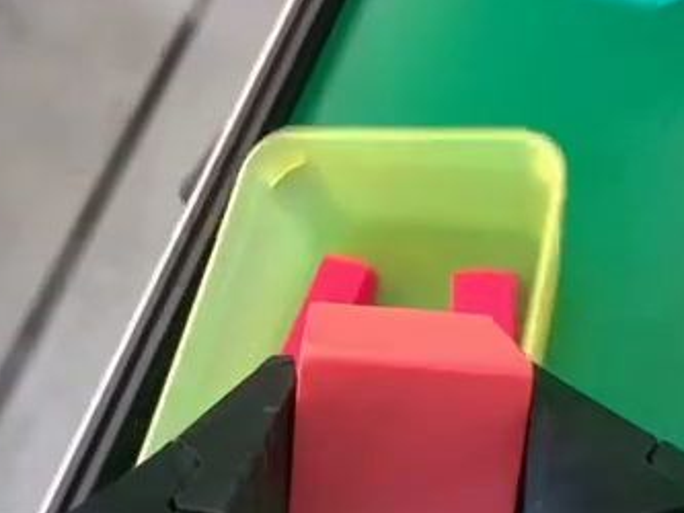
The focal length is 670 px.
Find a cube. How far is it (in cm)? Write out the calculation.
Location: (413, 374)
Edge pixels: (293, 423), (523, 441)
Apparent size = √((523 − 293)² + (441 − 423)²) = 231 px
True size ≈ 3.0 cm
Distance = focal length × true size ÷ apparent size = 670 × 3.0 ÷ 231 = 8.7 cm
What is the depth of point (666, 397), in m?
0.24
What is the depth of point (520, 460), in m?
0.09
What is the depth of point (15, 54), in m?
2.11
